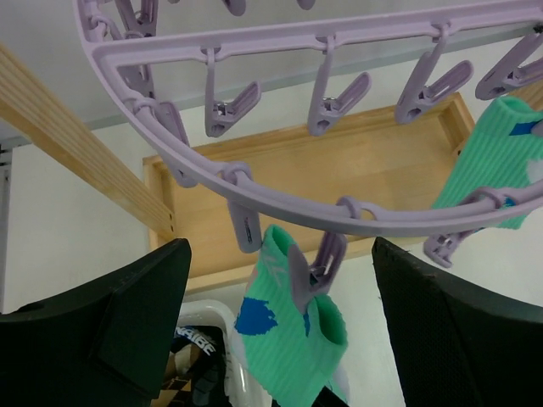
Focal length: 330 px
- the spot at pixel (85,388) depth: 7.5 centimeters.
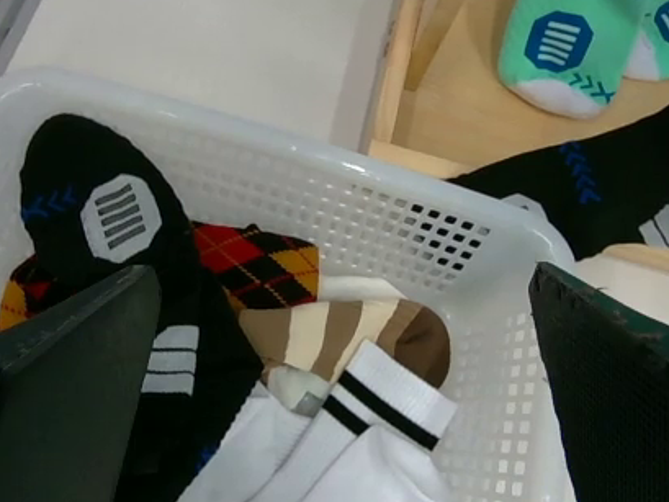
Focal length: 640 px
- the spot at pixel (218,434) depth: 35.0 centimeters.
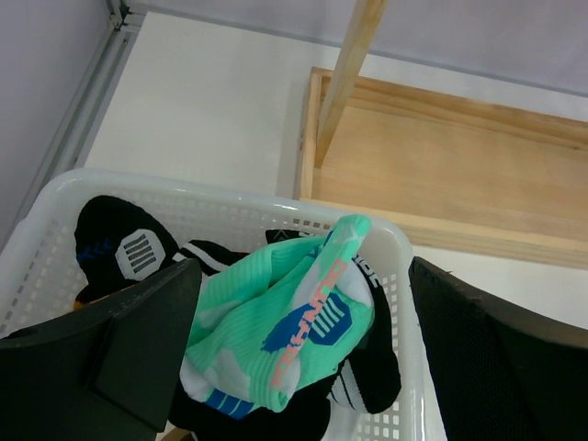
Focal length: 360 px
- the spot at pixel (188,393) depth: 28.7 centimeters.
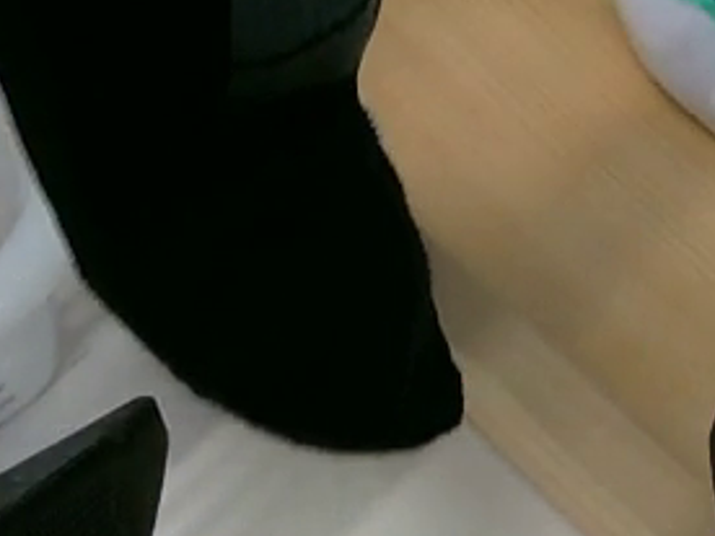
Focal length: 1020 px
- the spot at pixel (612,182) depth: 30.9 centimeters.
